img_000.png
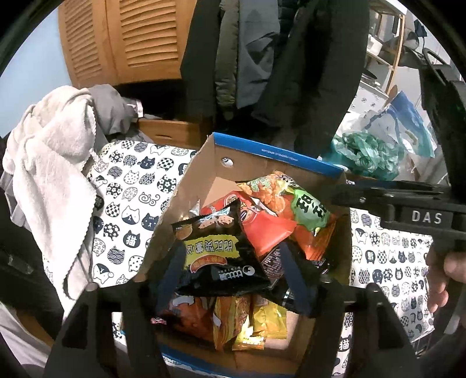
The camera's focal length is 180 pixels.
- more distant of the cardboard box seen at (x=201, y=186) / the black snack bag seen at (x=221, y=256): cardboard box
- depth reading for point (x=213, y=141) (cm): 28.1
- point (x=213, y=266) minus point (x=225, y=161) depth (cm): -17.9
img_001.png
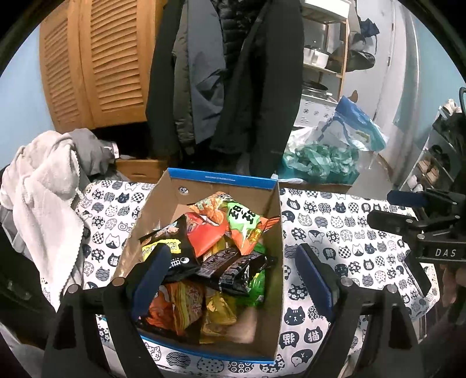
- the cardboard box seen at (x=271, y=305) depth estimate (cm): 21.8
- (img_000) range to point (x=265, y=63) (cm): 42.9
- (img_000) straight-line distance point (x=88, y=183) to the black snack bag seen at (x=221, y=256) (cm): 30.5
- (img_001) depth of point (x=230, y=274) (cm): 19.9
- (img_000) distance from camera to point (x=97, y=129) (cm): 34.8
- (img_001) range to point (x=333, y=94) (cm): 71.0
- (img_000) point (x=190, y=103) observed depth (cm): 51.6
